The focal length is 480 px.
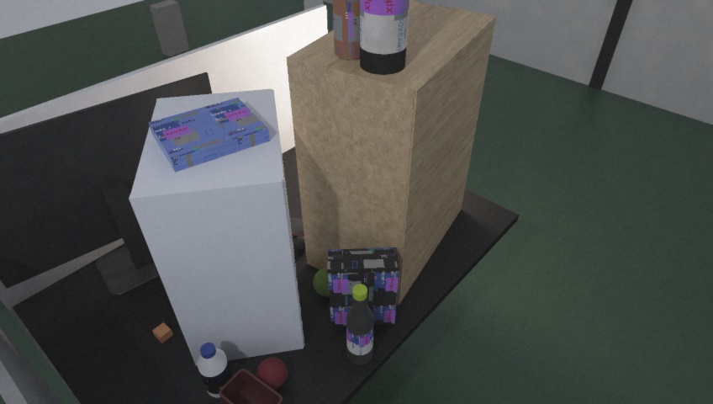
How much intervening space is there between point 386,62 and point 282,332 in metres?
0.628

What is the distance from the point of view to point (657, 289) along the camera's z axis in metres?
2.086

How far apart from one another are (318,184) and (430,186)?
262mm

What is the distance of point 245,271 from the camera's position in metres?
0.939

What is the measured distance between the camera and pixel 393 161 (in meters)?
0.964

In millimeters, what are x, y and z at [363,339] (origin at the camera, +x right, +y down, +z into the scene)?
(16, 298, 1043)

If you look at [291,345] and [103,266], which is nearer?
[291,345]

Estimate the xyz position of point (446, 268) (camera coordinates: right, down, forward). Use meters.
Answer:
(0.248, 0.183, 1.332)

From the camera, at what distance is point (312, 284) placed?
1.288 metres

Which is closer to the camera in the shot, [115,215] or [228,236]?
[228,236]

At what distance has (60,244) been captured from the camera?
3.827ft

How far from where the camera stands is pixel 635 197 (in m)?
2.567

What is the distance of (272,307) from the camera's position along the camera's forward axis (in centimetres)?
102.4

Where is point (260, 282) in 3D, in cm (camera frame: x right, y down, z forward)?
(-19.4, 16.2, 96.7)

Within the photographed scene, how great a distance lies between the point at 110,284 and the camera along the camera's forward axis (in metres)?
1.277

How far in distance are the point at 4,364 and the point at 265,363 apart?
1.533 feet

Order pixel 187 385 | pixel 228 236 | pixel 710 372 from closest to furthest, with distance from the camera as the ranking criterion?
1. pixel 228 236
2. pixel 187 385
3. pixel 710 372

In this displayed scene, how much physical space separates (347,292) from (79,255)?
692mm

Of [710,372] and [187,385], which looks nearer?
[187,385]

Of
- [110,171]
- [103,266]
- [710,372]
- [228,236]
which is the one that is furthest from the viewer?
[710,372]

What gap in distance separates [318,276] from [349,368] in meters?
0.243

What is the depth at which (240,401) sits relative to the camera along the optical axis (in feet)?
3.400

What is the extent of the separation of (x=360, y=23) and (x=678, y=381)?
176.9 cm
